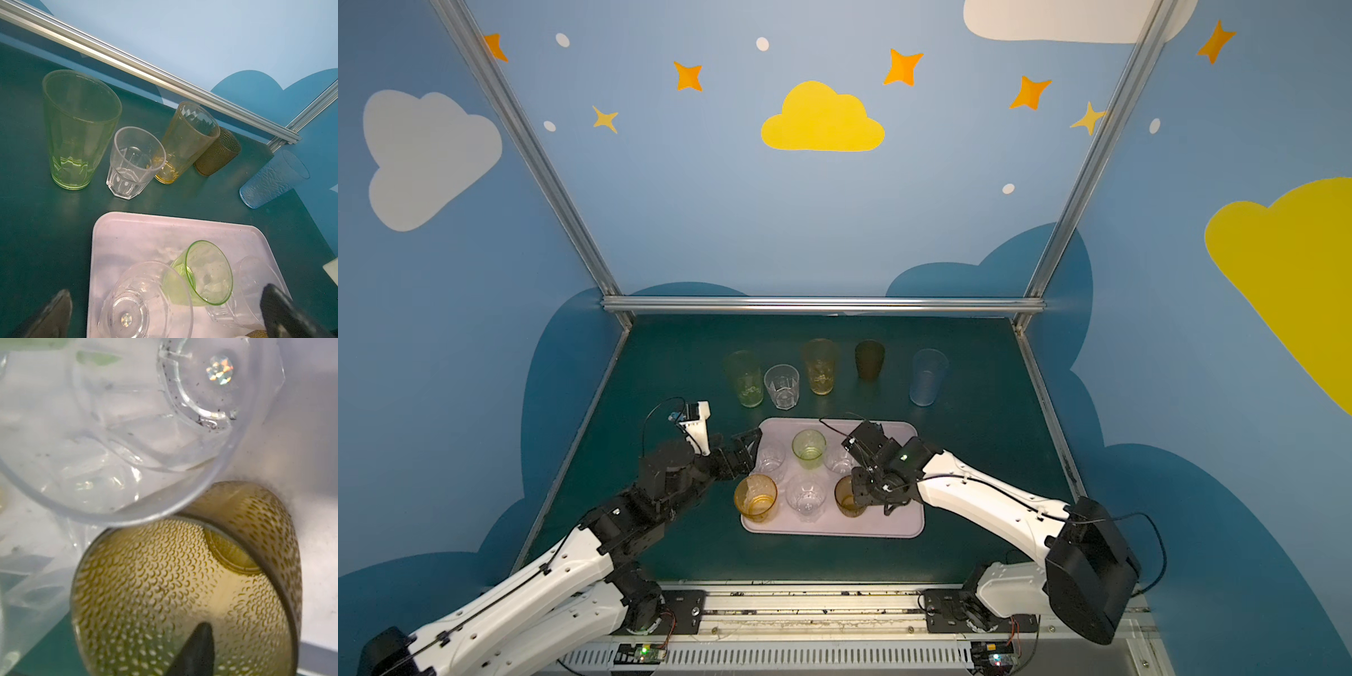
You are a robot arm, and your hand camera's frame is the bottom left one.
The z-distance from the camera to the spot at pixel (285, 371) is 0.135 metres.
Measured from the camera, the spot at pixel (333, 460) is 0.136 metres away.
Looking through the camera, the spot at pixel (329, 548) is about 0.150 metres away.
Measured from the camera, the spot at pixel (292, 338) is 0.129 metres away.
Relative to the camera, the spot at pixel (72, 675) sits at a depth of 0.263 metres.
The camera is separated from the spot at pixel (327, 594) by 0.158 metres.
